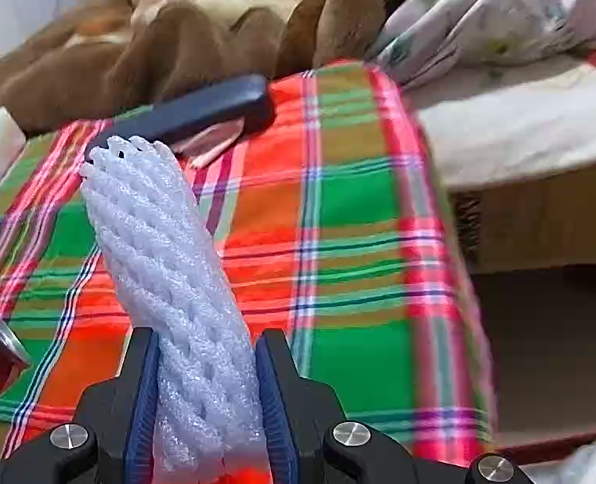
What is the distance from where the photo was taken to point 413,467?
0.237ft

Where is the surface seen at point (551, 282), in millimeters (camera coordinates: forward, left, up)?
(610, -361, -58)

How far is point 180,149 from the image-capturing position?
326mm

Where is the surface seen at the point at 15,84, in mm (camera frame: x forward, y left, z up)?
(511, 351, 201)

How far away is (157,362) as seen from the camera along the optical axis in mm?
102

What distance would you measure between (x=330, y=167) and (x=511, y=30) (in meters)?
0.365

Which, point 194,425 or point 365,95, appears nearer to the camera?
point 194,425

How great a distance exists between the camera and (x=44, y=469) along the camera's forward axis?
6.2 cm

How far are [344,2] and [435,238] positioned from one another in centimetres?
34.8

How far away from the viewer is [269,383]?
9.8 centimetres

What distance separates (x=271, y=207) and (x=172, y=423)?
18.8 cm

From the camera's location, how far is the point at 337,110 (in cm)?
33.5

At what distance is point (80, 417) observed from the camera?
79 millimetres

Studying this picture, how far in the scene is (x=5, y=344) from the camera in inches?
5.17

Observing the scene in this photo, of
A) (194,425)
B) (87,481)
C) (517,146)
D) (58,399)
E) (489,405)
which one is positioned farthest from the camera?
(517,146)

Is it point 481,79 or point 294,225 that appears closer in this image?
point 294,225

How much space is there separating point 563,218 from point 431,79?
0.706 feet

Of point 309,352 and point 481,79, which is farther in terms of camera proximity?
point 481,79

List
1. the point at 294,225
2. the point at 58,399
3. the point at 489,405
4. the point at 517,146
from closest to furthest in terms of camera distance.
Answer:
the point at 489,405
the point at 58,399
the point at 294,225
the point at 517,146

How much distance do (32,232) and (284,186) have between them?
187 millimetres

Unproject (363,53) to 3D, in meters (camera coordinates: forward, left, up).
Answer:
(0.481, -0.075, 0.196)

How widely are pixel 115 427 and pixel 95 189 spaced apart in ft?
0.266

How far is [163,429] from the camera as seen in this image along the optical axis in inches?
3.92
